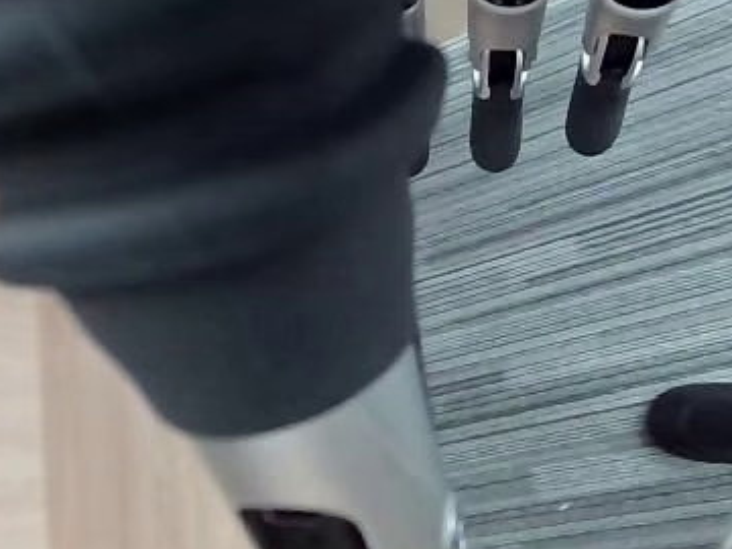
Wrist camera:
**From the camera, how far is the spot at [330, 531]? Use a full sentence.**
In camera coordinates, the spot at [330, 531] has a depth of 2.9 inches.

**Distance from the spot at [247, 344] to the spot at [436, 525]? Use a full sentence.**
The direct distance between the spot at [436, 525] and the spot at [247, 344] works out to 1.5 inches.

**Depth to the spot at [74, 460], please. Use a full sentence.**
The spot at [74, 460] lies at roughly 29.0 inches from the camera.

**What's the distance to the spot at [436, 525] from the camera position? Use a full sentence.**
The spot at [436, 525] is at a depth of 3.2 inches.

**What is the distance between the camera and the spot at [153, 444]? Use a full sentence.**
In this image, the depth of the spot at [153, 444] is roughly 27.2 inches.

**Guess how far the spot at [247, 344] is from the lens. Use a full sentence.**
Measured from the camera, the spot at [247, 344] is 2.4 inches away.

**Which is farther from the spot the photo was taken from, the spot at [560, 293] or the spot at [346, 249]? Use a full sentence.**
Between the spot at [560, 293] and the spot at [346, 249], the object deeper in the scene is the spot at [560, 293].

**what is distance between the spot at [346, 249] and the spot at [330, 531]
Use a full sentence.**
Measured point to point, the spot at [346, 249] and the spot at [330, 531] are 1.4 inches apart.

